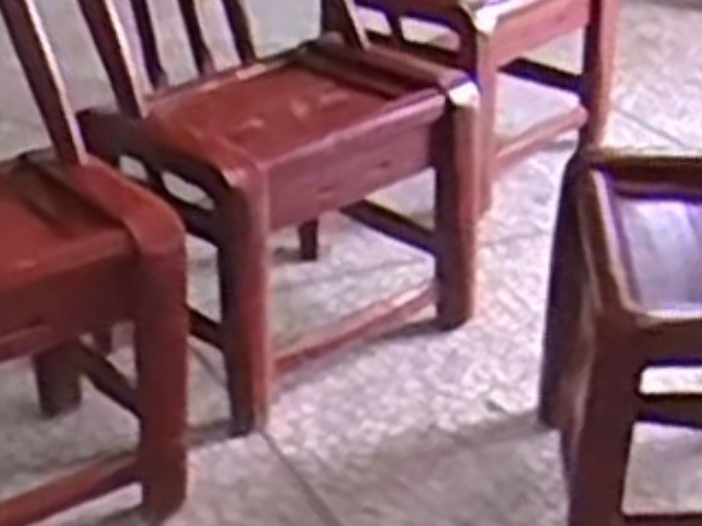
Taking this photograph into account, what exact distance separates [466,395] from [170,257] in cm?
49.0

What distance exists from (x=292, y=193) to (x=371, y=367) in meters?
0.295

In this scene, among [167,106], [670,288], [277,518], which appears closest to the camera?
[670,288]

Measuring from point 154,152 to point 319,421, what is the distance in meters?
0.356

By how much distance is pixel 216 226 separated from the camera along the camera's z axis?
1.653m

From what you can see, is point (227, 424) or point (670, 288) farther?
point (227, 424)

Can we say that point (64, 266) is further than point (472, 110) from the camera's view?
No

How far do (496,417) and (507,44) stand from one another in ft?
3.217

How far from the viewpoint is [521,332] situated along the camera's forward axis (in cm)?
195.7

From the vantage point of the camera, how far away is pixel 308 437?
5.621ft

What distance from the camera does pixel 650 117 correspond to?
281.0 cm

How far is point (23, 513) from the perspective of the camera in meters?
1.541

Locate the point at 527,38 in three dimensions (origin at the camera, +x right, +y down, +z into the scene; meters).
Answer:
(0.296, -0.377, 2.537)

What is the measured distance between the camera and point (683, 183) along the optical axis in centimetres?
159.4

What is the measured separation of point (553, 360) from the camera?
1741 millimetres

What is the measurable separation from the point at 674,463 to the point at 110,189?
669 mm

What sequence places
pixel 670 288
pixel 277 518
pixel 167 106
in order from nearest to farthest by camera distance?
pixel 670 288, pixel 277 518, pixel 167 106

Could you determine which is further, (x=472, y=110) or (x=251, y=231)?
(x=472, y=110)

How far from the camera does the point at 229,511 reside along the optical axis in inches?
61.91

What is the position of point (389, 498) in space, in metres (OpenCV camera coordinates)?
(0.040, 0.245, 1.613)

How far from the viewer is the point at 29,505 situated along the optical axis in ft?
5.070

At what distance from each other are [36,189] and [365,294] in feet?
1.953

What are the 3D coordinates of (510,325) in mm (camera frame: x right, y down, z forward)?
(205, 80, 1975)
